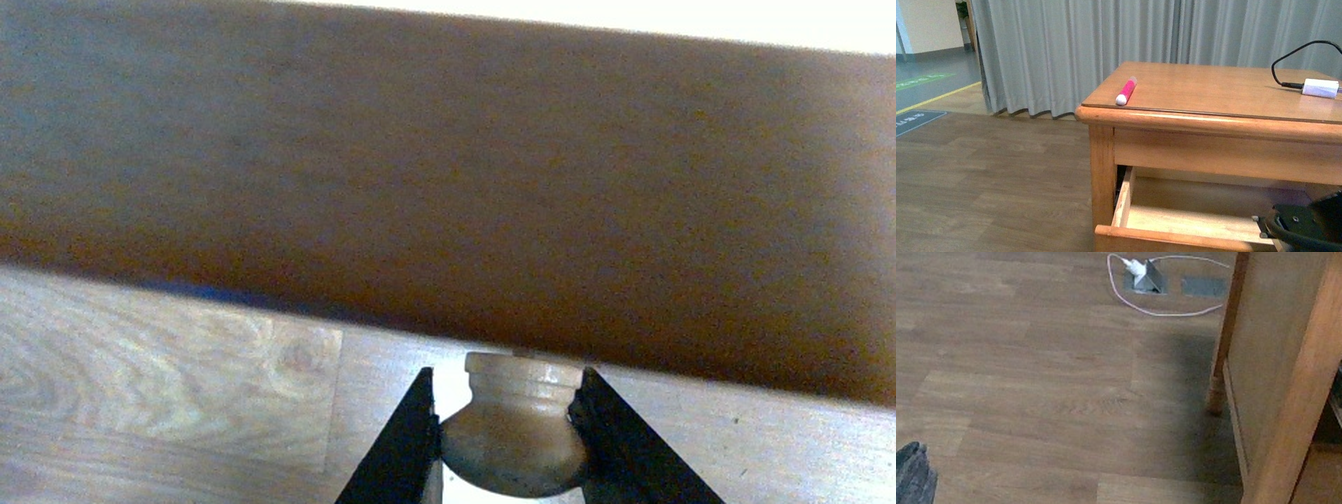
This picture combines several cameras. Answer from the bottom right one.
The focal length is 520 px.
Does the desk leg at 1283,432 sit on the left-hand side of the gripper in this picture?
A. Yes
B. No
B.
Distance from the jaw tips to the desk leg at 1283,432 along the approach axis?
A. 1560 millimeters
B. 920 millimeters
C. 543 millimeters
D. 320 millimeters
D.
